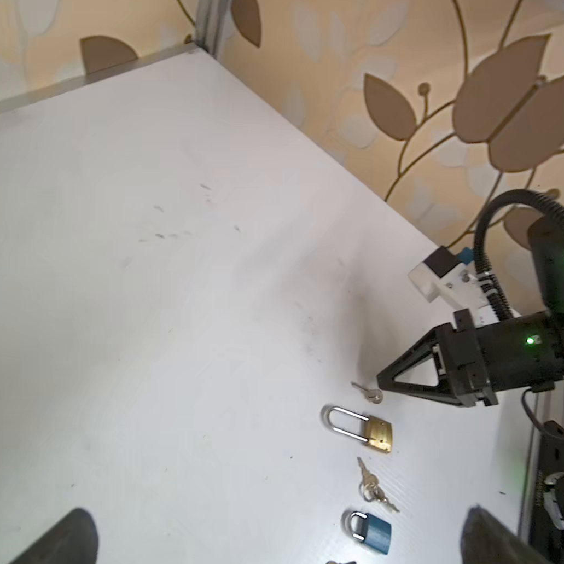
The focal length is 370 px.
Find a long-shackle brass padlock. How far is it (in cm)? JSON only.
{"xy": [360, 429], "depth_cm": 37.8}
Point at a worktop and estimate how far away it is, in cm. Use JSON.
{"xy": [42, 279], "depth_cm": 33.4}
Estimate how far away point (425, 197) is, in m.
0.62
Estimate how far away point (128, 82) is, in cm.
50.2
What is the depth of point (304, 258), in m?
0.46
